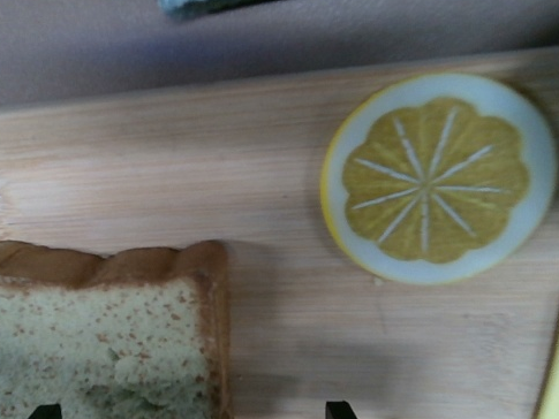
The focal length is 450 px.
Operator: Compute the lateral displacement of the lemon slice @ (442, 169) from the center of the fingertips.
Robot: 67mm right.
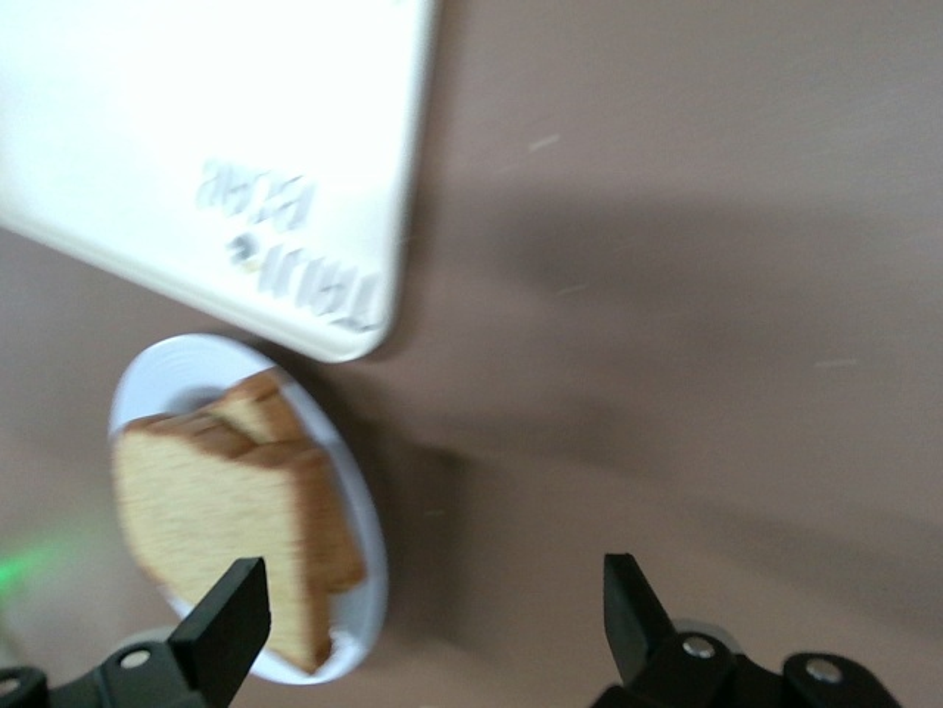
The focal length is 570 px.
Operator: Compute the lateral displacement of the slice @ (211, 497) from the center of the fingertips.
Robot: 114mm left.
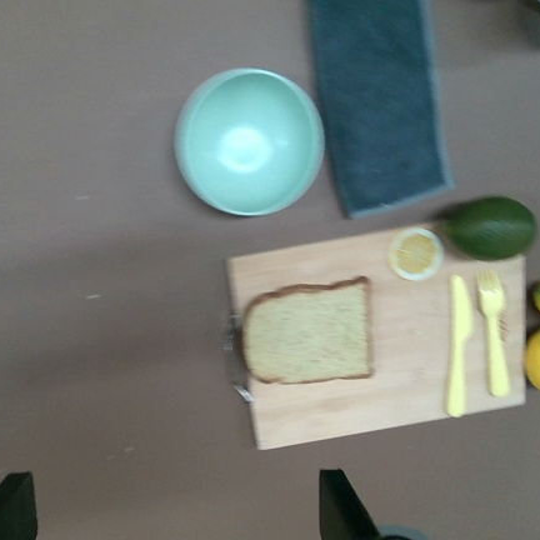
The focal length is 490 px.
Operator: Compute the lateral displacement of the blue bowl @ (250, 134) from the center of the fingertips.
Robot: 55mm right.
